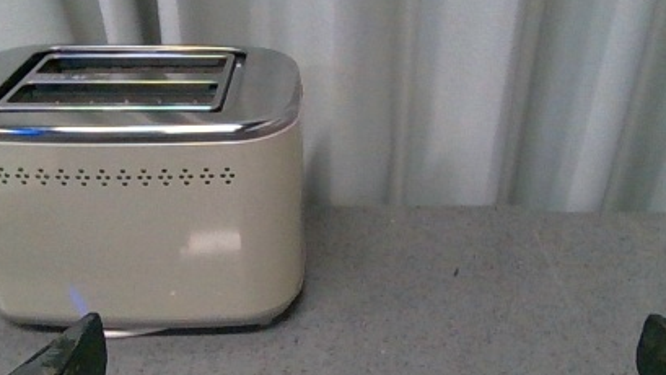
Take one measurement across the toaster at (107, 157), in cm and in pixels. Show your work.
Actual size ≈ 22.6 cm
Edges: (107, 46), (107, 335)
Size in the image = 335 - 46 = 289 px
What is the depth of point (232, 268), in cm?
46.2
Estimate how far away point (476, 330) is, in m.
0.51
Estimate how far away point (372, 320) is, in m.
0.52
